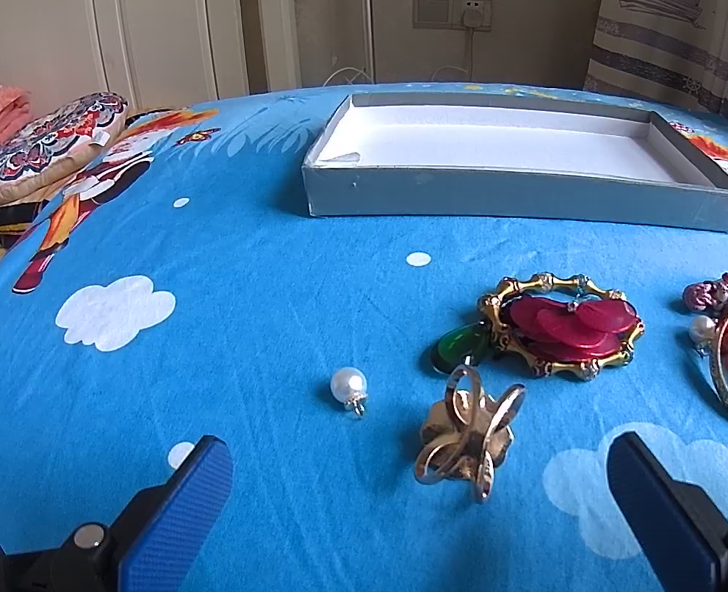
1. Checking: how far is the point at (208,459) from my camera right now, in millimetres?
102 mm.
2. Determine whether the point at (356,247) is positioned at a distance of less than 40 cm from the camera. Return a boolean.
True
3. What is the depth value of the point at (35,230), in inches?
12.6 in.
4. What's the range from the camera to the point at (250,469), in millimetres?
151 mm.
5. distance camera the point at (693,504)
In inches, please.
2.5 in.
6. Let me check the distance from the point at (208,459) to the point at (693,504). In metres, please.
0.109 m.
